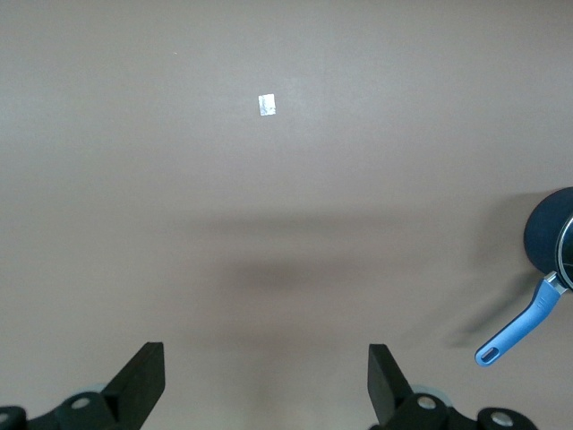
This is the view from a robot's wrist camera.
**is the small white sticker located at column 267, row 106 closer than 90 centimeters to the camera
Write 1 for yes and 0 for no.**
1

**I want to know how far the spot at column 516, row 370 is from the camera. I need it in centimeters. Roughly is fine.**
approx. 63 centimeters

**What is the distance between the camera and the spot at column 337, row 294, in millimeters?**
approx. 605 millimeters

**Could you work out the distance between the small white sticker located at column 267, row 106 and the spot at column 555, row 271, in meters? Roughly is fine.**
approx. 0.51 meters

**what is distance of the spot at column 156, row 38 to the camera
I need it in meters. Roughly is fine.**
approx. 0.52 meters

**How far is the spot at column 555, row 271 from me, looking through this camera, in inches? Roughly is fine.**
approx. 21 inches

